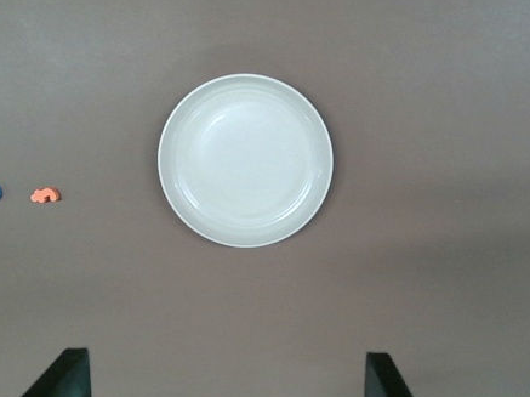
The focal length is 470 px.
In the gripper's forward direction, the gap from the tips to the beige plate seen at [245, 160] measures 39.9 cm.
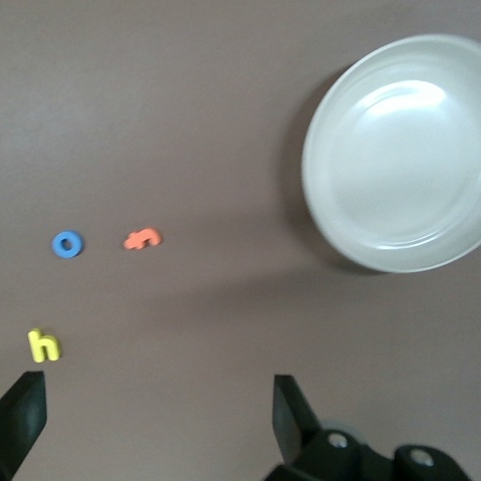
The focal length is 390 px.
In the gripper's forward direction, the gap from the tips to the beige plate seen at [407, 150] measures 19.8 cm.
